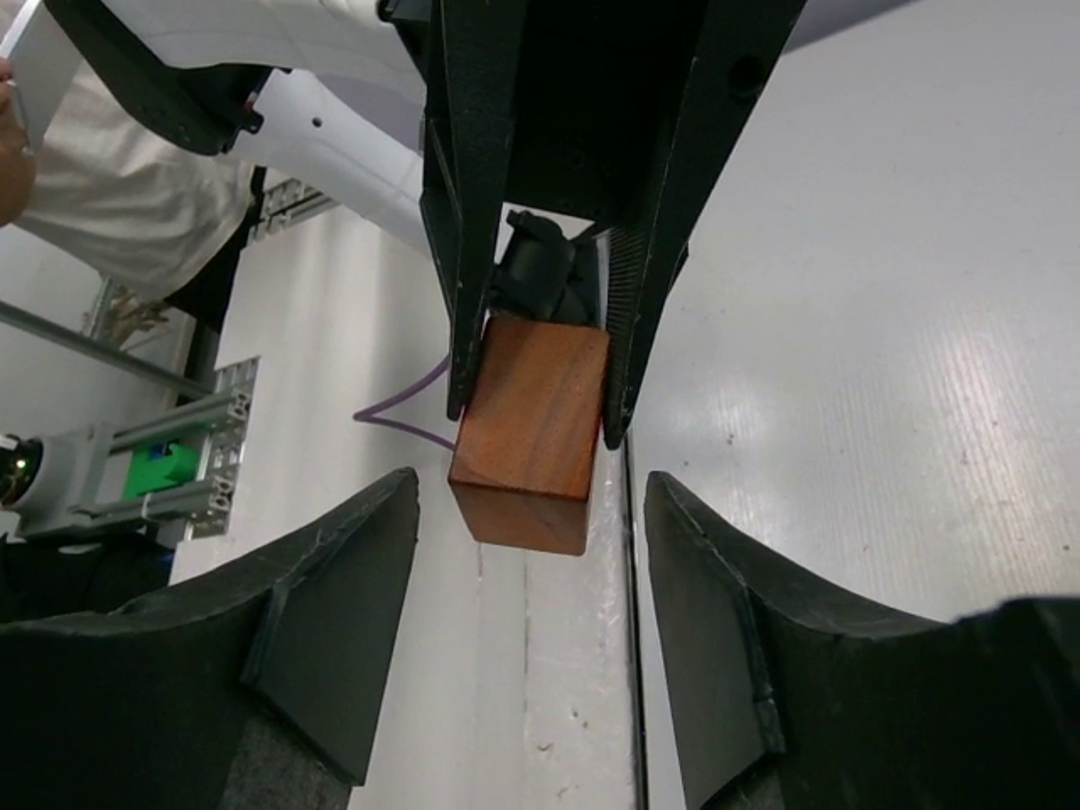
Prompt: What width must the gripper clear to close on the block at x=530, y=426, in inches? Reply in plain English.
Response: A gripper closing on the block at x=530, y=426 needs an opening of about 1.1 in.

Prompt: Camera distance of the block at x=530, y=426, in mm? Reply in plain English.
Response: The block at x=530, y=426 is at a depth of 141 mm.

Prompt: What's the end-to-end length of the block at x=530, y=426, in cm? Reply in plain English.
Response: The true length of the block at x=530, y=426, not its pixel size, is 5.3 cm.

